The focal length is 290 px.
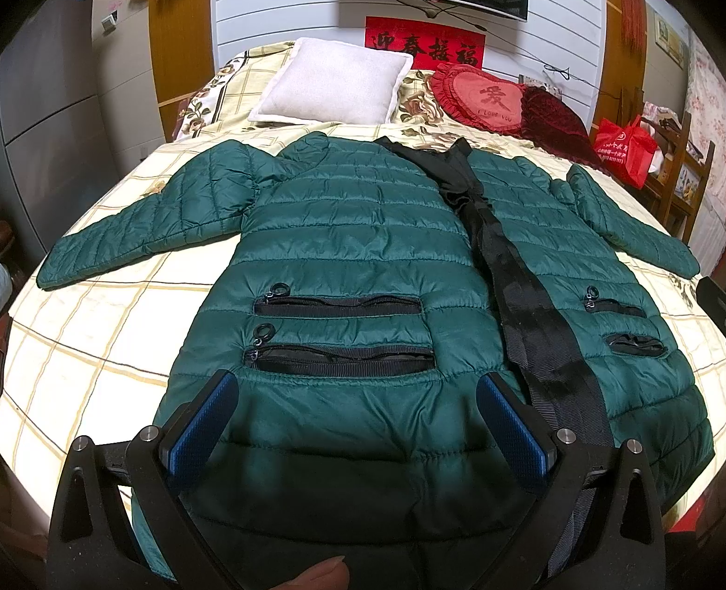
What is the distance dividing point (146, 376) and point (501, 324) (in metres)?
0.265

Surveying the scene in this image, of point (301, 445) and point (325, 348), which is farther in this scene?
point (325, 348)

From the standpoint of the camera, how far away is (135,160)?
3.599 feet

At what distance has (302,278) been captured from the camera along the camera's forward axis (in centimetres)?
20.9

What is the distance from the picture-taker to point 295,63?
25.60 inches

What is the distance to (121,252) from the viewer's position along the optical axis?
249 mm

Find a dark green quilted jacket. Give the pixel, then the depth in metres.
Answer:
(361, 254), 0.228 metres

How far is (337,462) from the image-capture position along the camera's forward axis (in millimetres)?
119

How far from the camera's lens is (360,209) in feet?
0.894

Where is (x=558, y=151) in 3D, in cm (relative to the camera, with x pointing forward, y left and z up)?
(83.9, -77.6, 57.2)

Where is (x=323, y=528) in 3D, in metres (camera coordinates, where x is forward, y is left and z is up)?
(0.092, 0.016, -0.100)

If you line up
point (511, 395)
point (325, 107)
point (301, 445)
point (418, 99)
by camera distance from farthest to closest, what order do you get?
1. point (418, 99)
2. point (325, 107)
3. point (301, 445)
4. point (511, 395)

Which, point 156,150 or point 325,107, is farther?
point 325,107

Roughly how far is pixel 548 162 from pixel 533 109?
547mm

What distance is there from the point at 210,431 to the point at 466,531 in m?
0.116

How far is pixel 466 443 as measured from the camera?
0.401ft

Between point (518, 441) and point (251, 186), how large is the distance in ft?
1.124

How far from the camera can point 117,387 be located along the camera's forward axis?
0.159 meters

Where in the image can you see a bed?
[82,356]
